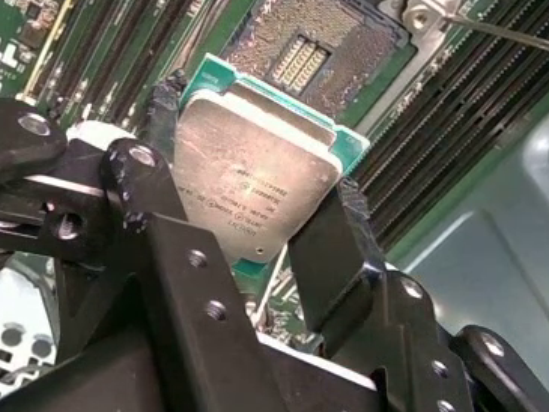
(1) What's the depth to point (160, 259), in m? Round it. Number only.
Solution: 0.08
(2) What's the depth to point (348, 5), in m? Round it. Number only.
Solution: 0.20
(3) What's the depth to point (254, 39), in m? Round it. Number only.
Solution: 0.20
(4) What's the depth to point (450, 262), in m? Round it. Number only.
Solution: 0.25
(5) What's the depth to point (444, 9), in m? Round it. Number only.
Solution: 0.20
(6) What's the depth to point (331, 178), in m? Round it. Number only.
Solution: 0.15
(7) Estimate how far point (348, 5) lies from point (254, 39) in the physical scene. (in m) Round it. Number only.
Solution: 0.03
